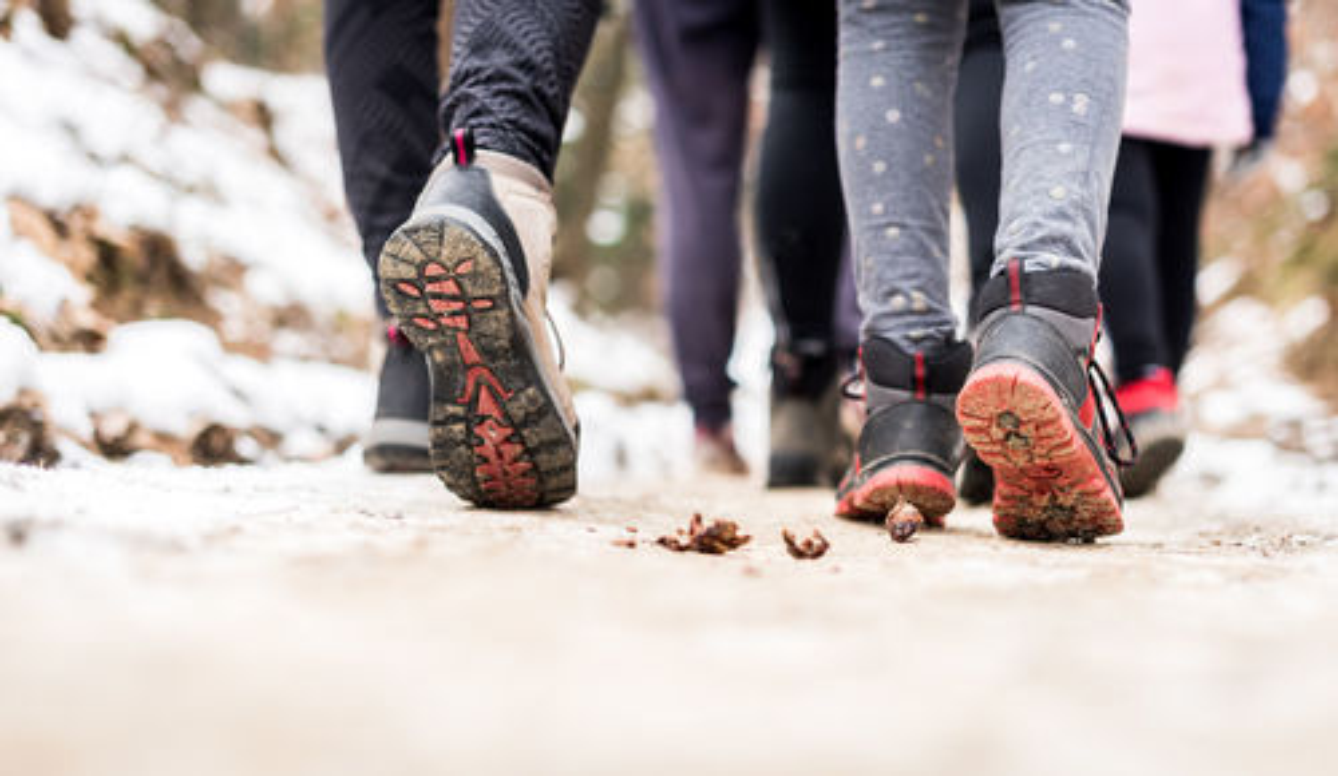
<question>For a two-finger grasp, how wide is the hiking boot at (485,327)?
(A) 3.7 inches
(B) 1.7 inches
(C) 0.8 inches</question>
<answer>(A)</answer>
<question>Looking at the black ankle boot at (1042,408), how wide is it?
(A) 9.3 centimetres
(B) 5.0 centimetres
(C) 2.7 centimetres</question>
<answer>(A)</answer>
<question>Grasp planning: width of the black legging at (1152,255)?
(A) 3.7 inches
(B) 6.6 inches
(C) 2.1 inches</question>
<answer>(A)</answer>
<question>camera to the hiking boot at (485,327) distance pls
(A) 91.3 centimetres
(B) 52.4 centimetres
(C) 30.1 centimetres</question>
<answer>(A)</answer>
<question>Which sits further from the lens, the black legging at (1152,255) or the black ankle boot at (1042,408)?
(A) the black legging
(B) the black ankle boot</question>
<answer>(A)</answer>
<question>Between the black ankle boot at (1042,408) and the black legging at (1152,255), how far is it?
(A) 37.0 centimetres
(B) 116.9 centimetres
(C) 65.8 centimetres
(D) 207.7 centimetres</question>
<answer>(C)</answer>
